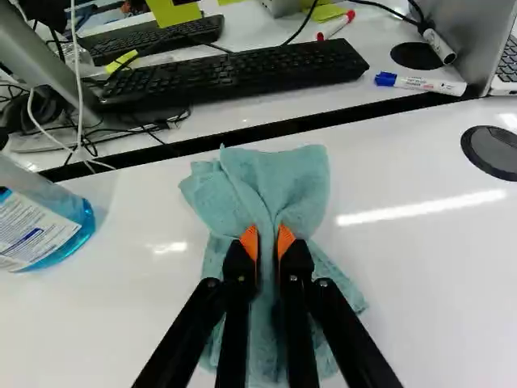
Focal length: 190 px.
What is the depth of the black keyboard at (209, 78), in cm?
31.0
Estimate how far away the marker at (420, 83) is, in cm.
25.5
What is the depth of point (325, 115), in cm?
28.9
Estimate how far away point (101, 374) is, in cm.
17.1
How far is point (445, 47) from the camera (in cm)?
29.8
